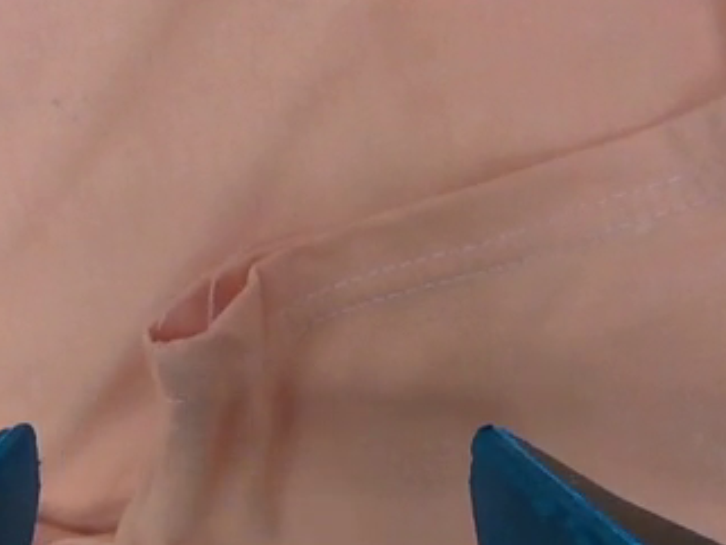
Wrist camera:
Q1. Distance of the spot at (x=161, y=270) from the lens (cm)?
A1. It's about 20.8 centimeters away.

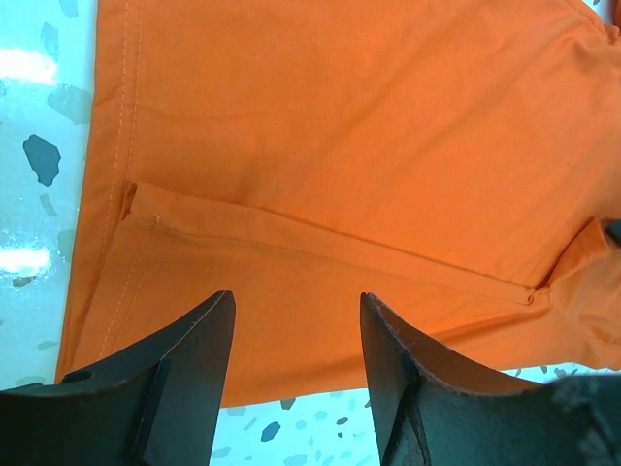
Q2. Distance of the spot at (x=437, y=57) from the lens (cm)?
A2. It's about 24.8 centimeters away.

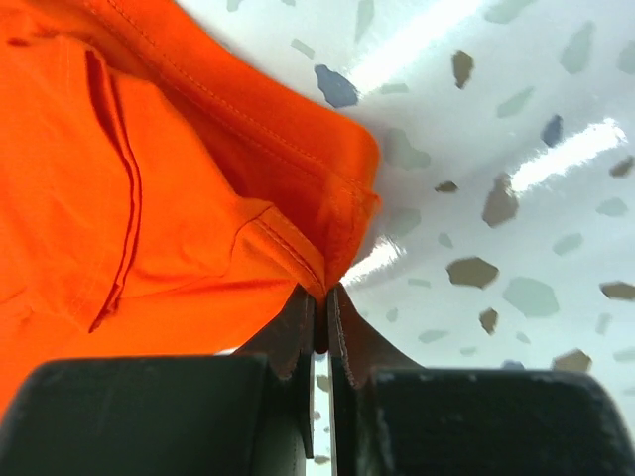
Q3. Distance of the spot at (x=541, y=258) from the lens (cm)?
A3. It's about 16.4 centimeters away.

